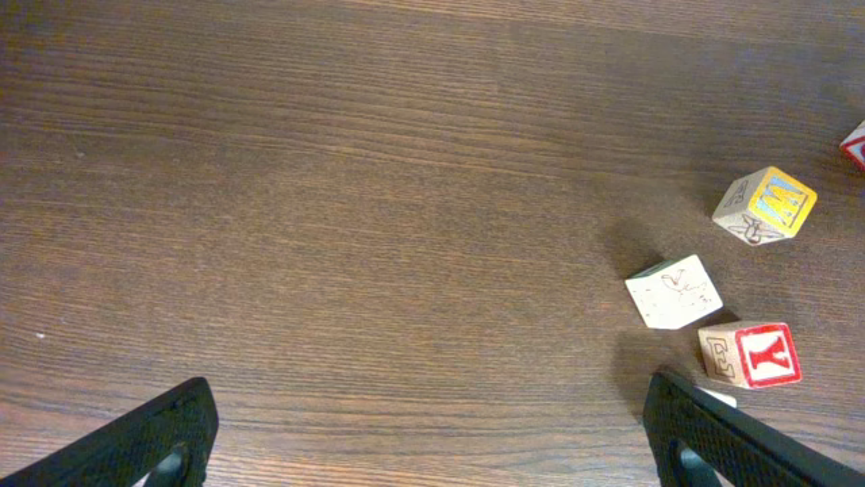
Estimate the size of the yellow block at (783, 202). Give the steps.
Real span ≈ 3.0 cm
Edge pixels: (757, 187), (806, 216)
Span in pixels = √((806 − 757)² + (216 − 187)²) = 57 px
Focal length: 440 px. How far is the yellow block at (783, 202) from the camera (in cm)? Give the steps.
Distance from the camera = focal length × real span / span in pixels = 440 × 3.0 / 57 = 23.2 cm
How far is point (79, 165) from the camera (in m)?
0.270
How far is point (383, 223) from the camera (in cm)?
26.7
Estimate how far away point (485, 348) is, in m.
0.255
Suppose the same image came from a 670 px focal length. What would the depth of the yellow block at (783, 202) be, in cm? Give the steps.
Distance from the camera = focal length × real span / span in pixels = 670 × 3.0 / 57 = 35.3 cm
